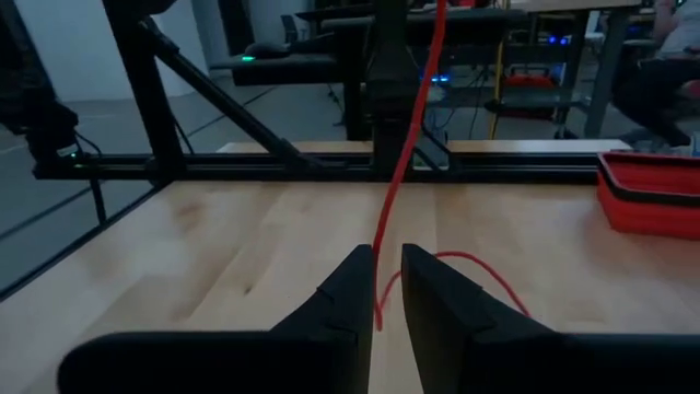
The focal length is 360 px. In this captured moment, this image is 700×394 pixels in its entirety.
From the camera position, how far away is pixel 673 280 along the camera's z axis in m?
0.304

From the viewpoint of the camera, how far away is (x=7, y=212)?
7.015ft

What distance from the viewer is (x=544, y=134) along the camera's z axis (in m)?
2.649

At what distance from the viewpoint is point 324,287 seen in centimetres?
7.3

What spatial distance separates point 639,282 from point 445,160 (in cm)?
26.6

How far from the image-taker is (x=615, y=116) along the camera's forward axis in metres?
2.603

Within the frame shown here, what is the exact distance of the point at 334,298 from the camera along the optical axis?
68 mm

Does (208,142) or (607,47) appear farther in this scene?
(208,142)

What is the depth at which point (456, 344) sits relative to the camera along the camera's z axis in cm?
6.2

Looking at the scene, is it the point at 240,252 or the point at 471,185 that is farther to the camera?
the point at 471,185

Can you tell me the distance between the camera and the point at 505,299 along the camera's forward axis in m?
0.298

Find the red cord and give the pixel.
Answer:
[410, 142]

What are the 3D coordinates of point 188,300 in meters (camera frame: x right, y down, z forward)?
(-0.151, 0.093, 0.322)

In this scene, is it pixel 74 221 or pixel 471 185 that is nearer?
pixel 471 185

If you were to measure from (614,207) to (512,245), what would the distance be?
0.381 ft

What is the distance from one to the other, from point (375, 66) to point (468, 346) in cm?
42.8

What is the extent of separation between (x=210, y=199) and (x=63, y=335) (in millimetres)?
243

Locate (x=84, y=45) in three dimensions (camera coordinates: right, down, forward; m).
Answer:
(-3.179, -1.810, 4.137)
